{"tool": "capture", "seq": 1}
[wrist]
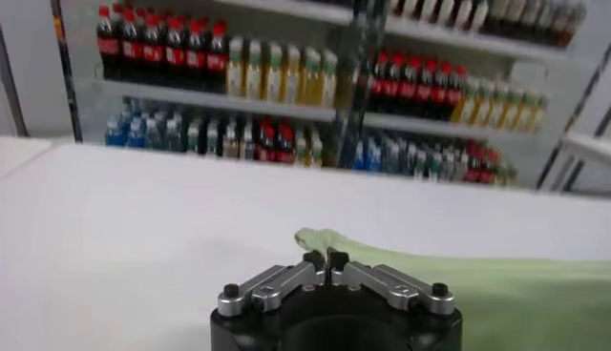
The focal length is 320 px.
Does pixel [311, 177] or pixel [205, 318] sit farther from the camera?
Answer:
pixel [311, 177]
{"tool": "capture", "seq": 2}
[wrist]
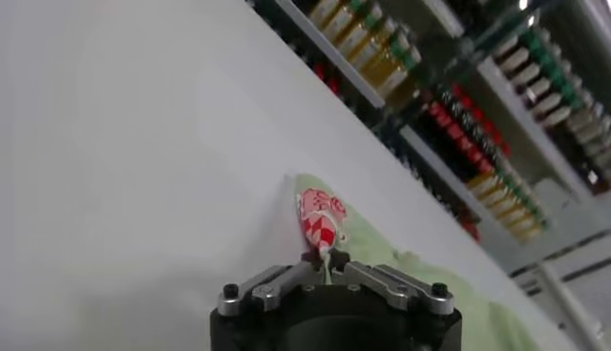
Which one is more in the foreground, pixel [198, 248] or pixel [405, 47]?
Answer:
pixel [198, 248]
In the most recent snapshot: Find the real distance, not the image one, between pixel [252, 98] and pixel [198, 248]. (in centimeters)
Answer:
18.9 cm
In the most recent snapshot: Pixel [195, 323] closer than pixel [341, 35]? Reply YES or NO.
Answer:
YES
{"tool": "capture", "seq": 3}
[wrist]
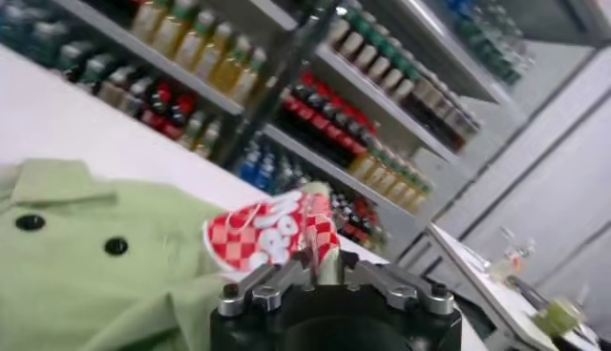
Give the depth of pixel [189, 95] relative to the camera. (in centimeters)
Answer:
128.5 cm
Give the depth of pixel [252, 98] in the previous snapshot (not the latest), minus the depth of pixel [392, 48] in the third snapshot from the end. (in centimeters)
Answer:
-112.6 cm
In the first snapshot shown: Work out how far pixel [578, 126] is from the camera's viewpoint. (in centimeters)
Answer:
227.9 cm
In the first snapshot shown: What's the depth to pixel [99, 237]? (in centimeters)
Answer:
33.9 cm
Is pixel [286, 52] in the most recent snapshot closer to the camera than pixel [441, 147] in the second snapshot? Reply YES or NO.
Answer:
YES
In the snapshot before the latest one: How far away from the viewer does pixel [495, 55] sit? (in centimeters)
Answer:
115.6 cm
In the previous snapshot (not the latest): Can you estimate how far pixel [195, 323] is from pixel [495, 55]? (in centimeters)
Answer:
136.3 cm
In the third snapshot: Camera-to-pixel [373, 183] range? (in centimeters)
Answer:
146.8 cm
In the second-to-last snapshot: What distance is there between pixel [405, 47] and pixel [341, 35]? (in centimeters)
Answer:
24.4 cm
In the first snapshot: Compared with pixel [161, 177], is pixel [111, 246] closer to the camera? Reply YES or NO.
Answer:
YES
